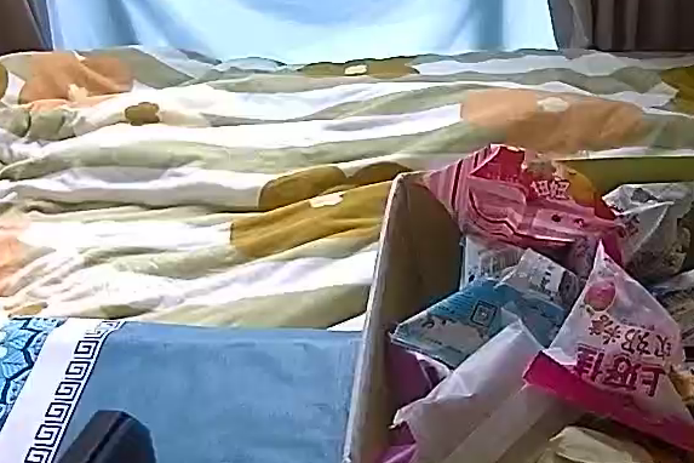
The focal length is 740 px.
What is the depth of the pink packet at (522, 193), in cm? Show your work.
Physical size ≈ 5.7 cm
Edges: (513, 244), (529, 156)
Apparent size = √((529 − 513)² + (244 − 156)²) = 89 px
Distance = focal length × physical size ÷ apparent size = 740 × 5.7 ÷ 89 = 47.4 cm
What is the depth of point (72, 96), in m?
1.323
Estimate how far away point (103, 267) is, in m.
0.969
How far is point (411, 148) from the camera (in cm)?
114.2
